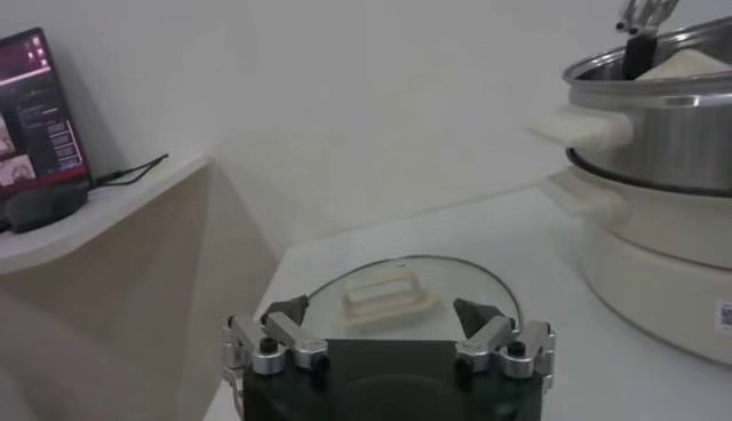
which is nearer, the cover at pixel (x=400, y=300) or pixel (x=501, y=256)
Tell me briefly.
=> the cover at pixel (x=400, y=300)
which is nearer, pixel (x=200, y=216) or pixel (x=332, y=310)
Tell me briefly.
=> pixel (x=332, y=310)
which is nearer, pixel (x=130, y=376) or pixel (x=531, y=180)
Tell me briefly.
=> pixel (x=531, y=180)
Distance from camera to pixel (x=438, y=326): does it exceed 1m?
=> no
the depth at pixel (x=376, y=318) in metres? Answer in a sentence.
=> It's 0.399m away.
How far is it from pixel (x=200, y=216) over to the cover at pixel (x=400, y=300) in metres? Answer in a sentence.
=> My estimate is 0.468m.
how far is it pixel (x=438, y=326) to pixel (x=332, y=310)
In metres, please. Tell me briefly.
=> Around 0.140m, point to point.
